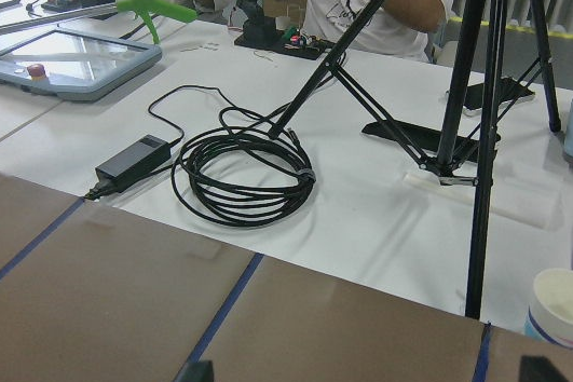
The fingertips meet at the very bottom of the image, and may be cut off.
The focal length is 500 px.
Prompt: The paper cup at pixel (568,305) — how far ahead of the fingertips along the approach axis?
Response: 32.2 cm.

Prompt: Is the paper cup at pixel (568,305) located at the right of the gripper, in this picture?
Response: Yes.

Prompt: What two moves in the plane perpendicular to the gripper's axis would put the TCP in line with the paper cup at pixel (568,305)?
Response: 22.2 cm right, 9.2 cm down.

